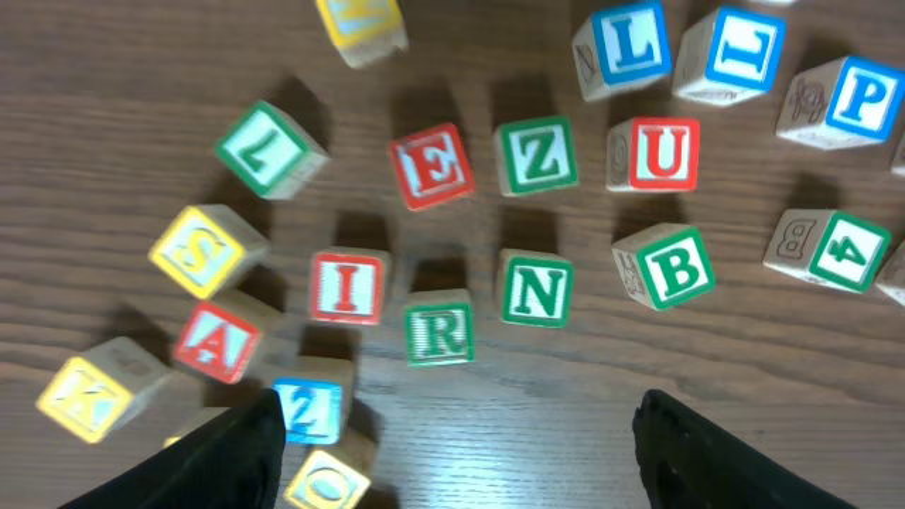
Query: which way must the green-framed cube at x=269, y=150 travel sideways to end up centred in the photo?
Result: right
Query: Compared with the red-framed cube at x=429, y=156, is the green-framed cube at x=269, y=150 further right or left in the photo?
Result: left
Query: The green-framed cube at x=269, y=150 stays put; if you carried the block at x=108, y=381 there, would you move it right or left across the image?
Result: right
